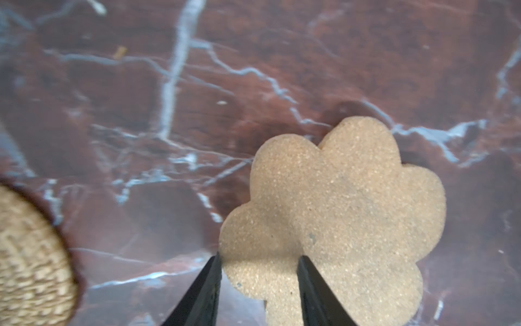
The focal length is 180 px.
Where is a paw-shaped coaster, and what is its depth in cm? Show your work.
Position in the image: (346, 207)
Opposite edges: (225, 221), (444, 221)
Size in the image = 444 - 225 = 219 px
Real size ~ 11.1 cm
Distance from the camera = focal length * real size / size in the image = 180 * 11.1 / 219 = 9.1 cm
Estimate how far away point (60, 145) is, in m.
0.09
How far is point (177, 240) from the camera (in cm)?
9.7
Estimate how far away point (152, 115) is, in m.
0.09
